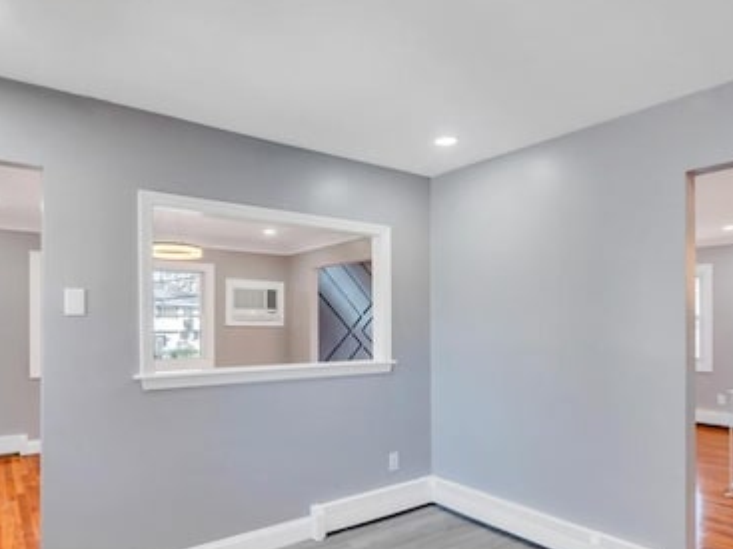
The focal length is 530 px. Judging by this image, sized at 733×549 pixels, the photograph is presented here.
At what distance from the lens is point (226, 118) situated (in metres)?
3.01

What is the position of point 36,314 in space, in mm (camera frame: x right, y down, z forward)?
(-3428, 434, 5455)

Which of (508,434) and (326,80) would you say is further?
(508,434)

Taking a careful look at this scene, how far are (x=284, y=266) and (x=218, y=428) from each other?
4.47m

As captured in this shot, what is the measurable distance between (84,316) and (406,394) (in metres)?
2.25

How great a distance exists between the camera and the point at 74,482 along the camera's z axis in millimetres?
2509

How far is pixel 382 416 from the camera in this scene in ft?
12.3

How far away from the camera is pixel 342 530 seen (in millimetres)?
3384

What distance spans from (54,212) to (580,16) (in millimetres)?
2463

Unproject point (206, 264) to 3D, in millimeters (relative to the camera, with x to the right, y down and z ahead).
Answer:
(-2037, -101, 6747)

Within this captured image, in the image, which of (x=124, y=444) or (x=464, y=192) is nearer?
(x=124, y=444)

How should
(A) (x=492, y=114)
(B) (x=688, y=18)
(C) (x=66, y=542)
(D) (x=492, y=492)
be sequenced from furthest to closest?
1. (D) (x=492, y=492)
2. (A) (x=492, y=114)
3. (C) (x=66, y=542)
4. (B) (x=688, y=18)

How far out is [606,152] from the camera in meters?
3.08

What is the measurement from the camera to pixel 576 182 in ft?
10.5

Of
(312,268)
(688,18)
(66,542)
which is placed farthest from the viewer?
(312,268)

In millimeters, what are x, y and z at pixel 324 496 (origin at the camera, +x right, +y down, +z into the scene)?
(-279, 1476, 3383)

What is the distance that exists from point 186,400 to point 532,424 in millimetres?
2146

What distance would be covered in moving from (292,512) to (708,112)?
3.18m

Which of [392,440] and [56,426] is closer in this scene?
[56,426]

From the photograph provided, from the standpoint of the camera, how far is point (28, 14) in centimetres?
204

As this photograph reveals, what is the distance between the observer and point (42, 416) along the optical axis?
2.48m

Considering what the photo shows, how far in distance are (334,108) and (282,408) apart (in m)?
1.80

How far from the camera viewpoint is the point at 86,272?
8.67 feet
